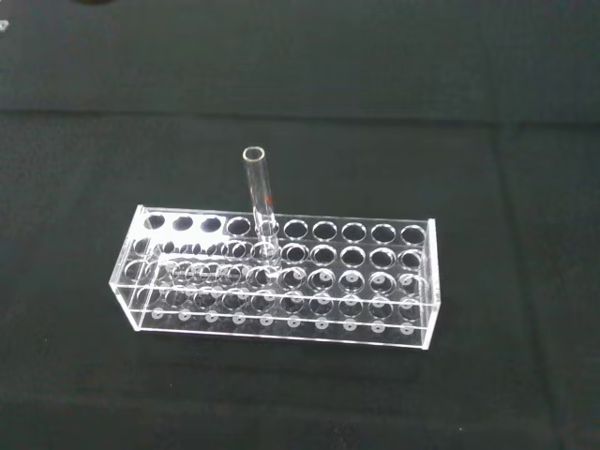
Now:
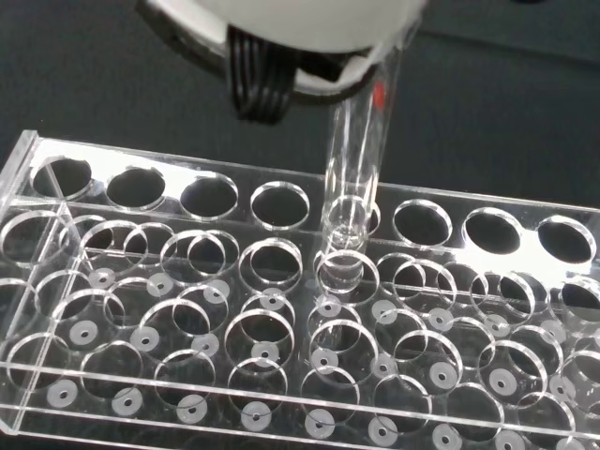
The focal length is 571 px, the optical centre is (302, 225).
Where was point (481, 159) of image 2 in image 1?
[346, 183]
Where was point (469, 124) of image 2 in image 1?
[340, 165]
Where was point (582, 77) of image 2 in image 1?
[405, 127]
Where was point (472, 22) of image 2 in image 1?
[345, 104]
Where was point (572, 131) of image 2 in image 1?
[395, 160]
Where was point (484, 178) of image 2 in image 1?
[347, 192]
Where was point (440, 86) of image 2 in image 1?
[325, 146]
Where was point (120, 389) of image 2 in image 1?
[181, 308]
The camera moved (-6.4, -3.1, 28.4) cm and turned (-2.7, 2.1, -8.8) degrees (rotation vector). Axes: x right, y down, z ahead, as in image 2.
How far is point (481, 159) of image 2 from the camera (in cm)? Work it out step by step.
In image 1: (346, 183)
Lens distortion: small
Without the rotation = (346, 183) rotated by (2.7, -2.1, 8.8) degrees = (333, 162)
Shift in x = 333 - 481 = -148 px
Pixels from centre = 333 - 302 = 31 px
Depth = (focal length * move right - pixels from centre * move ahead) / shift = (571 * (-6.4) - 31 * 28.4) / (-148) = (-3654.4 - 880.4) / (-148) = -4534.8 / (-148) = 30.6 cm
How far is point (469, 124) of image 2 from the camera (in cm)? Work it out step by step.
In image 1: (340, 165)
Lens distortion: small
Without the rotation = (340, 165) rotated by (2.7, -2.1, 8.8) degrees = (330, 143)
Shift in x = 330 - 469 = -139 px
Pixels from centre = 330 - 302 = 28 px
Depth = (focal length * move right - pixels from centre * move ahead) / shift = (571 * (-6.4) - 28 * 28.4) / (-139) = (-3654.4 - 795.2) / (-139) = -4449.6 / (-139) = 32.0 cm
